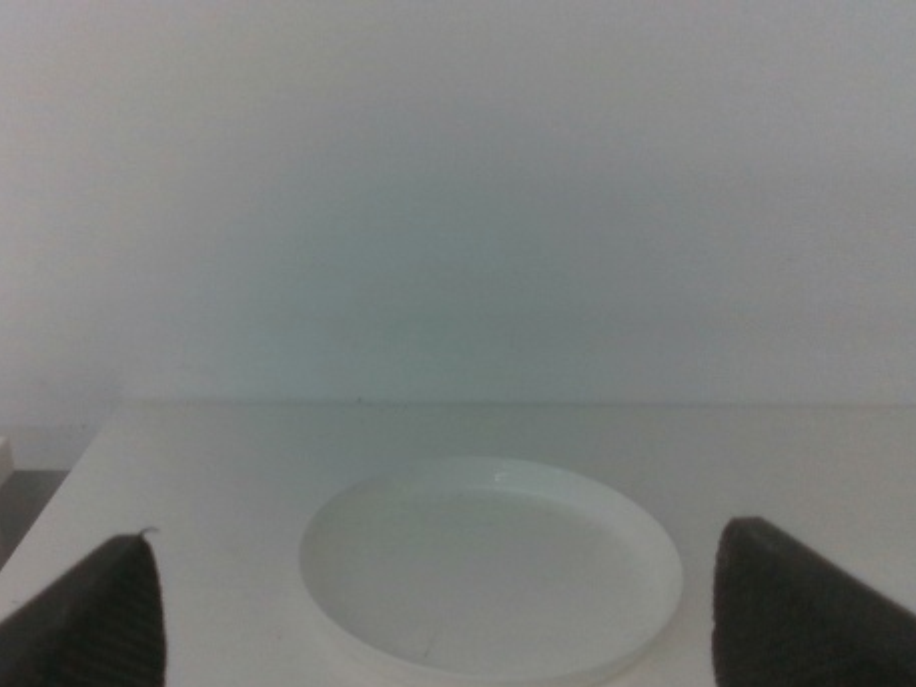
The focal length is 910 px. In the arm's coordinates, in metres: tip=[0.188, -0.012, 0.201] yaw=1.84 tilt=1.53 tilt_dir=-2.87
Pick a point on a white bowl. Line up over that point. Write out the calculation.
White bowl: at (490, 573)
Spot straight below the gripper: below the picture
Offset right in the picture ≈ 0.046 m
Offset up in the picture ≈ 0.284 m
Picture right, in the arm's axes = (cos(yaw), sin(yaw)) = (cos(1.84), sin(1.84)) = (-0.266, 0.964)
Picture up, in the arm's axes = (-sin(yaw), cos(yaw)) = (-0.964, -0.266)
Move = offset right × picture right + offset up × picture up = 0.046 × (-0.266, 0.964) + 0.284 × (-0.964, -0.266) = (-0.286, -0.031) m
Target = tip + move = (0.188, -0.012) + (-0.286, -0.031) = (-0.098, -0.043) m
Length of the move = √((-0.286)² + (-0.031)²) = 0.288 m
Lined up to begin with (within 0.02 m)? 0.288 ≥ 0.02, so no
